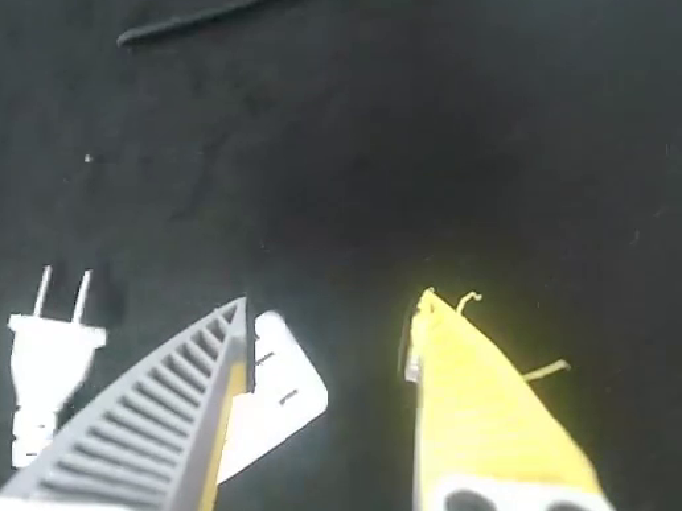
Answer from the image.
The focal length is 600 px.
how far is it the spot at pixel <524, 351> to the spot at pixel <616, 215>
In m, please. Just the number.
0.057

how far is it the spot at pixel <337, 288> to the spot at pixel <657, 370>
In m, please. Just the number.
0.109

how far is it the spot at pixel <447, 17> to the spot at pixel <491, 326>
In m, please. Just the number.
0.107

